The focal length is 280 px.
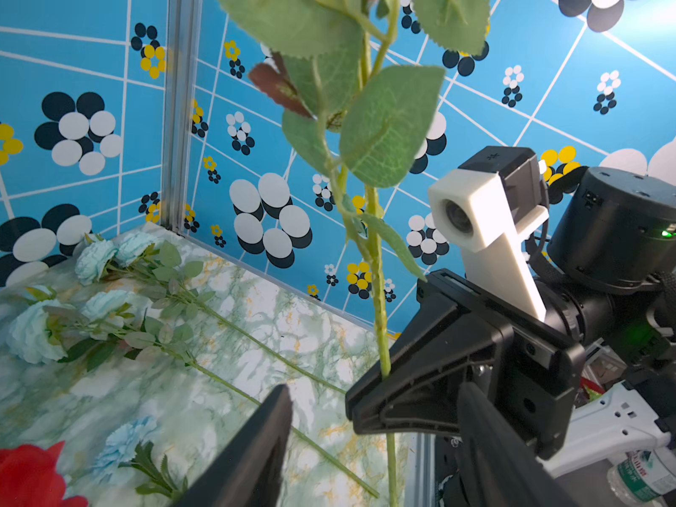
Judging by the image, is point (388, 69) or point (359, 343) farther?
point (359, 343)

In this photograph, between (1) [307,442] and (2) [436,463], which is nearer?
(1) [307,442]

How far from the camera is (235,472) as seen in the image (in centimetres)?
6.6

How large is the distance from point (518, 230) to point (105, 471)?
51.0cm

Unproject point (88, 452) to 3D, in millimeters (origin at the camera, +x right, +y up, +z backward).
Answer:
(-301, -226, -398)

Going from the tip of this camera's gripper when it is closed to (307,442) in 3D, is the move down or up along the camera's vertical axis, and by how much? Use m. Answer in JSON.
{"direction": "down", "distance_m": 0.238}

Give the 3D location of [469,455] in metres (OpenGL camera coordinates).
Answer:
(0.040, -0.056, -0.084)

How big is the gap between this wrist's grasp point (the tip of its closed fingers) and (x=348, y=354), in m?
0.559

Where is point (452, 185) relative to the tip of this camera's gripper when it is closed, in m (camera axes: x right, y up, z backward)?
(0.043, 0.075, -0.030)

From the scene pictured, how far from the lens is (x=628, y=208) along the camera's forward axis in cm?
13.5

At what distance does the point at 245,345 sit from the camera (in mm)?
571

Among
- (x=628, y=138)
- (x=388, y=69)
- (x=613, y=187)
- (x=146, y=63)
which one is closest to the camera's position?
(x=388, y=69)

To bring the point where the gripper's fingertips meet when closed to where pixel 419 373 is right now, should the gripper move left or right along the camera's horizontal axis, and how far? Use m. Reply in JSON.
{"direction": "right", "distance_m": 0.030}

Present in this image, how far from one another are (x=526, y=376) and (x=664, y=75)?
563 millimetres

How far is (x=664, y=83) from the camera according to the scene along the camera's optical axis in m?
0.372

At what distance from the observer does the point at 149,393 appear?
46.5 cm

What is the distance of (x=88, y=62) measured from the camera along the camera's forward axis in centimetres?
46.6

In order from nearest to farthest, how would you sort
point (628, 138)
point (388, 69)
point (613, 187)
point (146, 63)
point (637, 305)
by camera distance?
point (388, 69)
point (613, 187)
point (637, 305)
point (628, 138)
point (146, 63)

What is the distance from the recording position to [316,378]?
565mm

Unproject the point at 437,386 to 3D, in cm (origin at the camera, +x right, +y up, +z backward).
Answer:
(5.6, -6.8, -15.5)

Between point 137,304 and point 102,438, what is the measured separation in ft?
0.692

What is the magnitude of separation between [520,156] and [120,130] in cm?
68.1

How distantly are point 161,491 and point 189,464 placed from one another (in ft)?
0.120

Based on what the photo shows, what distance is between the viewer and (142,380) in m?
0.475

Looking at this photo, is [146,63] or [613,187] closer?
[613,187]

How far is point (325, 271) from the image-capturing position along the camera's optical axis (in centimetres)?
73.8

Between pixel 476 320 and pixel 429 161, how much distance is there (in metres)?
0.457
